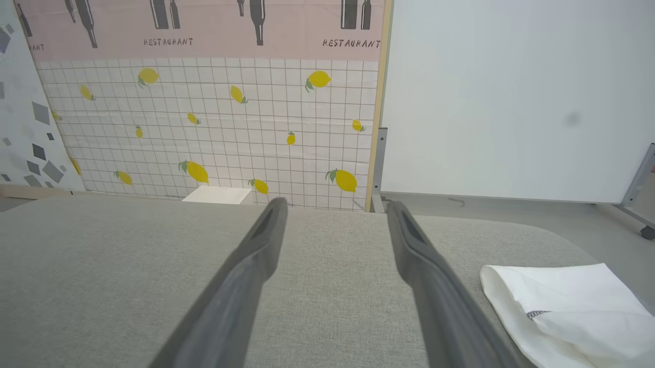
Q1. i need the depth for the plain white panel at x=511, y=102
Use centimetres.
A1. That's 94.0 centimetres.

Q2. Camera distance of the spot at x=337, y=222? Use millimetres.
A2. 426 millimetres from the camera.

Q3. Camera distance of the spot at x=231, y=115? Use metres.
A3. The depth is 0.895 metres.

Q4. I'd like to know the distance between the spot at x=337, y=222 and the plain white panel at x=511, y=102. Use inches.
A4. I'd say 36.4 inches.

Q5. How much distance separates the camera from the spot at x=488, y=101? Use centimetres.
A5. That's 94.7 centimetres.

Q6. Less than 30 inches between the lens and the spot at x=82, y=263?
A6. Yes

